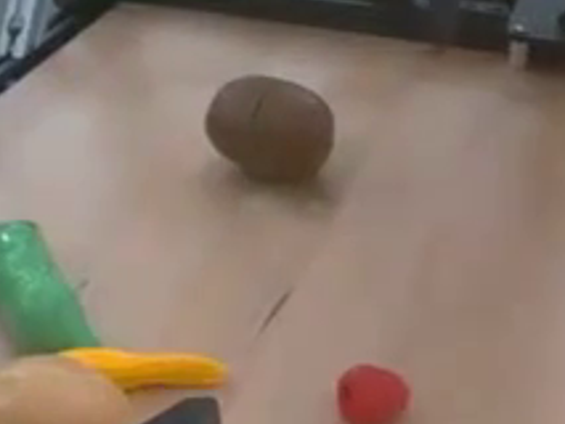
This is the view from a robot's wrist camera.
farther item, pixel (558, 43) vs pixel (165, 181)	pixel (558, 43)
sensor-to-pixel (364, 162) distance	19 inches
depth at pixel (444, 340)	14 inches
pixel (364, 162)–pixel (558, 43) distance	7 inches
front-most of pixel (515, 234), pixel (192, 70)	pixel (515, 234)
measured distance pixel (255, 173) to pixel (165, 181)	2 inches
